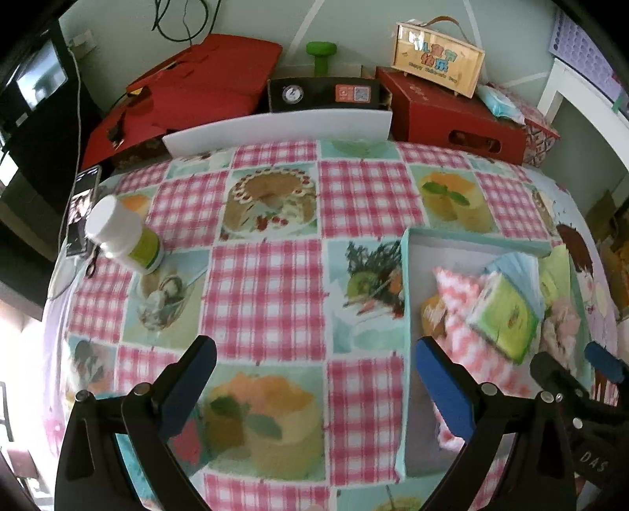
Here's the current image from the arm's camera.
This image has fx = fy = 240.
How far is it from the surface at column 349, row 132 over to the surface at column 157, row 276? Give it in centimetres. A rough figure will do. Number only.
36
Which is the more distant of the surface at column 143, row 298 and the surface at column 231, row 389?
surface at column 143, row 298
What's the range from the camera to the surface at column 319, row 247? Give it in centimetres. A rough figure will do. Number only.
25
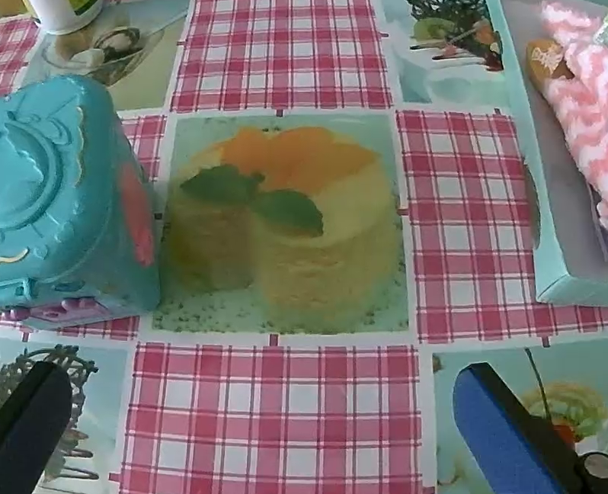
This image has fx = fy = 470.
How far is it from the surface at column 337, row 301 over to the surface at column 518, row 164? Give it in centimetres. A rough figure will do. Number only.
12
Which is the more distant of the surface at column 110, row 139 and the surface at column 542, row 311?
surface at column 542, row 311
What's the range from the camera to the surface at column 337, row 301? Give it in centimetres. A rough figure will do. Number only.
20
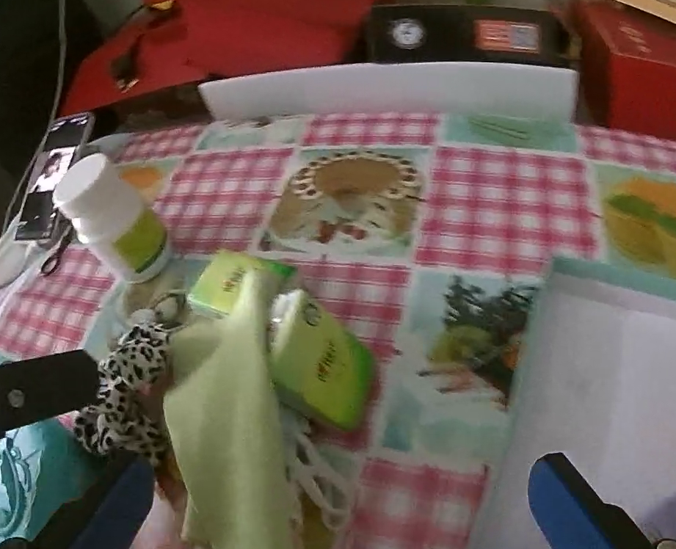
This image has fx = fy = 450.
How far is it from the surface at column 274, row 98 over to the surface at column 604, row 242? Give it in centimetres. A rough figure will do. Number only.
37
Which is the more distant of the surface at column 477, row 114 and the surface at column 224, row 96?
surface at column 224, row 96
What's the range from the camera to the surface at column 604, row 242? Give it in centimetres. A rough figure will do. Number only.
27
